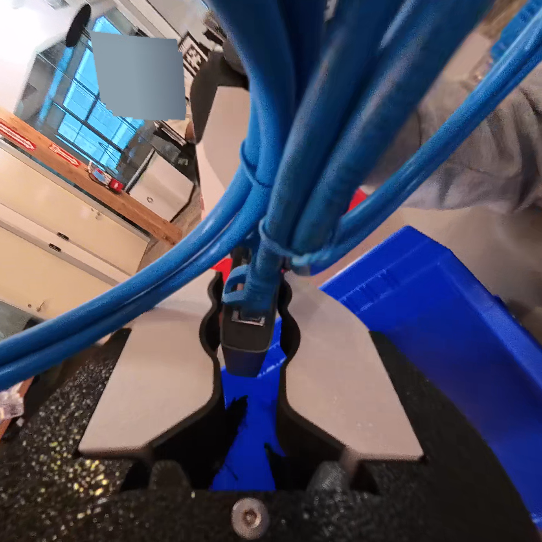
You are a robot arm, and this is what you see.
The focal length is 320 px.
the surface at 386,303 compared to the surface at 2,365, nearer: surface at 2,365
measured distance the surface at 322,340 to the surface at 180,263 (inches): 1.8
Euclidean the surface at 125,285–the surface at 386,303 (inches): 11.5
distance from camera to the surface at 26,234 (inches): 152.3
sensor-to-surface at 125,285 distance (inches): 3.6
